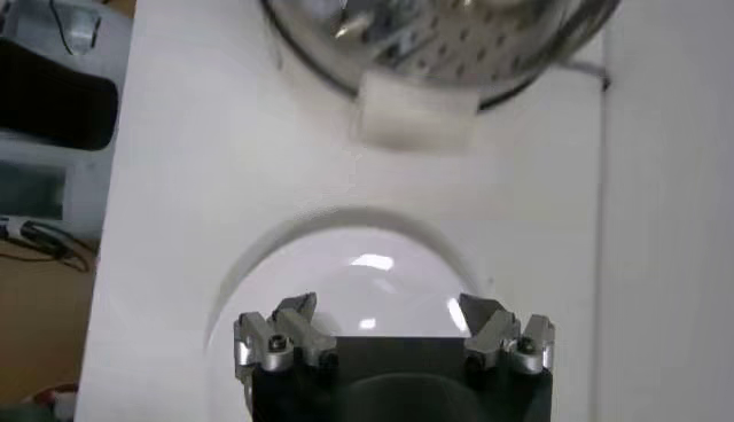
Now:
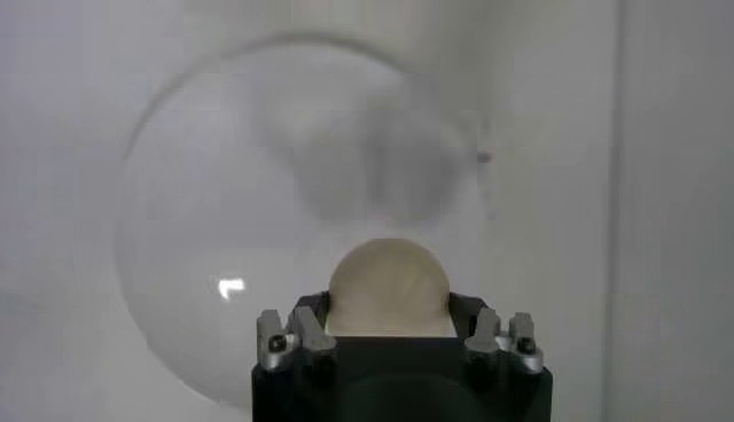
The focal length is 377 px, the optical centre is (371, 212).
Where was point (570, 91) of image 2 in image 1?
[587, 223]
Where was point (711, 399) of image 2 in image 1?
out of view
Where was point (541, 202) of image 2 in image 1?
[563, 319]
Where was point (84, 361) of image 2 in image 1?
out of view
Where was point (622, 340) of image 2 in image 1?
out of view
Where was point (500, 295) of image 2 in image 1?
hidden
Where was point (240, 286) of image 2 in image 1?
hidden
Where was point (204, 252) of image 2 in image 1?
hidden
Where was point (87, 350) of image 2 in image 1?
out of view
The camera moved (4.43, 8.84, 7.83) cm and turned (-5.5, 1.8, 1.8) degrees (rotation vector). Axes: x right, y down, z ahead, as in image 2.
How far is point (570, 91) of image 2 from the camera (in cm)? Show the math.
Match in image 1: (587, 223)
Lens distortion: small
With the camera's turn undone = (587, 223) rotated by (5.5, -1.8, -1.8) degrees = (572, 180)
Disparity in y = 180 - 91 = 89 px
Pixels from centre = 180 - 212 = -32 px
Depth = (focal length * move down - pixels from centre * move ahead) / disparity = (377 * 8.84 - (-32) * 7.83) / 89 = (3332.68 - (-250.56)) / 89 = 3583.24 / 89 = 40.3 cm
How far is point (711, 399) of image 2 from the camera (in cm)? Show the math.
Match in image 1: out of view, so can't triangulate
Depth by eye ~ 30.0 cm
